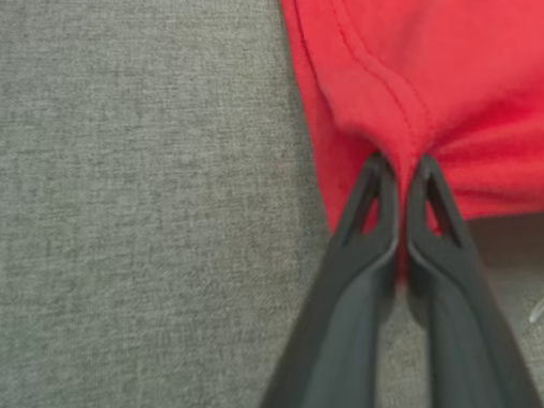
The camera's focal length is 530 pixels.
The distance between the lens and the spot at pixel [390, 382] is 0.128 m.
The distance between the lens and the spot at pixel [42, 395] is 0.127 m.
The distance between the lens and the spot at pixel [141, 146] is 0.155 m.
